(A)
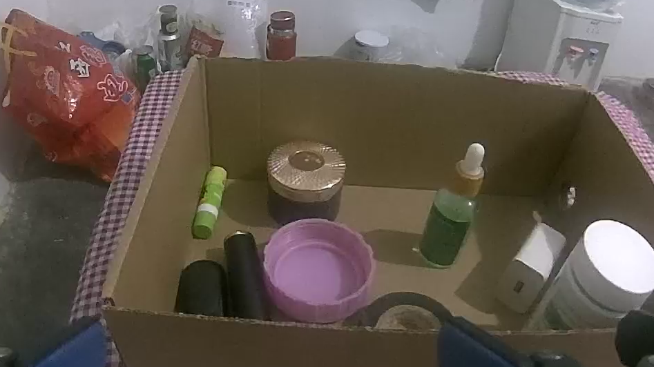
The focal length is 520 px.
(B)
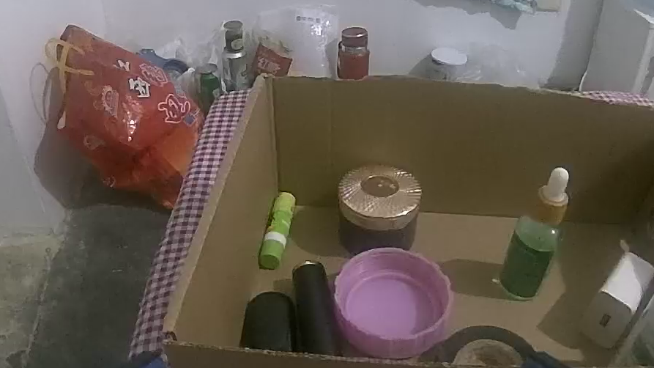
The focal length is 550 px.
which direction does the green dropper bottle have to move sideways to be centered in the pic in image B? Left.
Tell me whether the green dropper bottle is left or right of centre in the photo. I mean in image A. Right.
